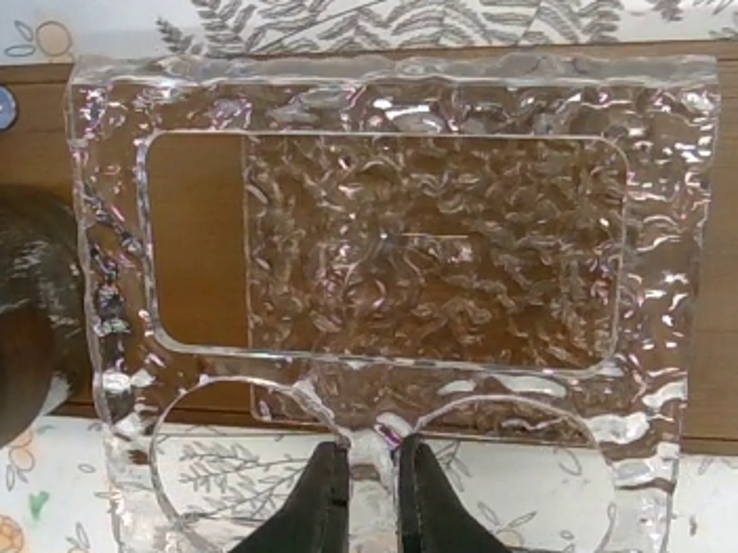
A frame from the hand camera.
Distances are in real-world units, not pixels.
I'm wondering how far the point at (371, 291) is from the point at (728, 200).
104 mm
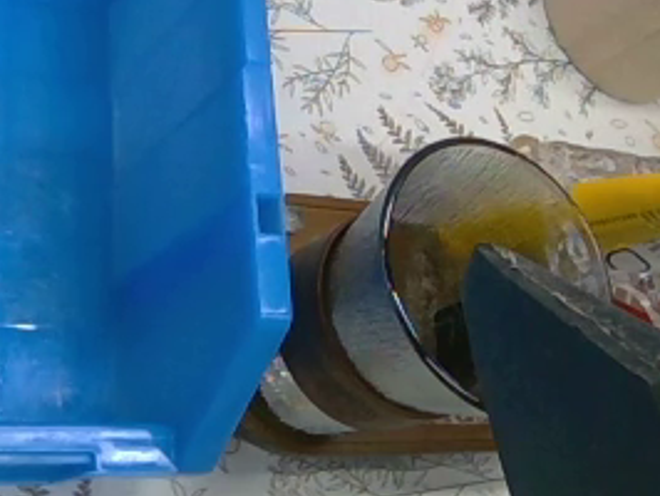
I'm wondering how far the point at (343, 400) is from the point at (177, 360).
53 mm
